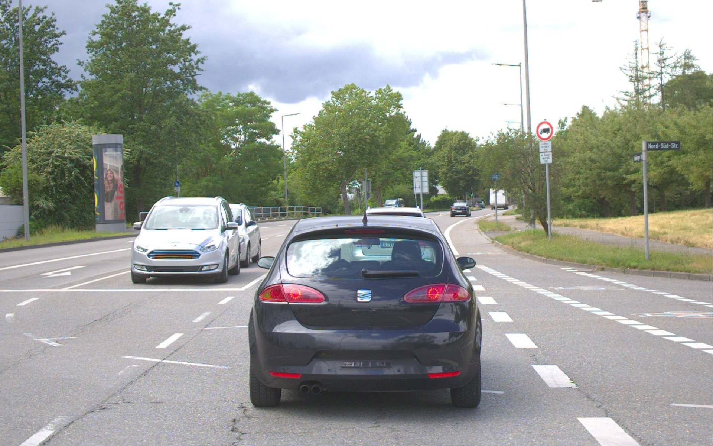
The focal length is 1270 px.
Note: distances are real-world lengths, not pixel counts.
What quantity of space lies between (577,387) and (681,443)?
2640mm

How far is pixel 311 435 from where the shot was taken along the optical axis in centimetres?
874

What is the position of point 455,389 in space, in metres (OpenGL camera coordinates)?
(0.68, -1.14, -8.52)

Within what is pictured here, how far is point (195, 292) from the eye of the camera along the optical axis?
22.7 m

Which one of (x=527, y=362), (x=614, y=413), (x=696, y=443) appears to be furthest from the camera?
(x=527, y=362)

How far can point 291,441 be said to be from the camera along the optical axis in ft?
28.1

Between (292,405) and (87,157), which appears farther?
(87,157)

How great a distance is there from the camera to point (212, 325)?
1663 cm

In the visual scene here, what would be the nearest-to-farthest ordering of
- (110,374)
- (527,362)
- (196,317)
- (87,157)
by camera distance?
(110,374), (527,362), (196,317), (87,157)

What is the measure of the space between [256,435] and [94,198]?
59791mm

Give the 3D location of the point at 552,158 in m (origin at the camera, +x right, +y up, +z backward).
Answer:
(5.79, 1.74, -37.21)

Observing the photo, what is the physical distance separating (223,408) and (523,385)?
2.78 meters

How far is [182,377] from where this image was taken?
1160cm

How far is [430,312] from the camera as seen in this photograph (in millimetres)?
8667

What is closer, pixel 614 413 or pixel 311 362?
pixel 311 362

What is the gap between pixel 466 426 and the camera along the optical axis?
8.92m

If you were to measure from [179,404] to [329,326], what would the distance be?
6.92 ft

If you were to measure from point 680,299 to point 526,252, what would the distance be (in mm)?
15818

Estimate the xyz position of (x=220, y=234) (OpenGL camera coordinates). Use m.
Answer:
(-2.62, -0.31, -24.88)

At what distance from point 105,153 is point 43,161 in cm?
344

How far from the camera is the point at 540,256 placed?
3452 centimetres

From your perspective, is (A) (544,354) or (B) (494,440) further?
(A) (544,354)

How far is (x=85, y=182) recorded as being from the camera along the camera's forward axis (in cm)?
6545
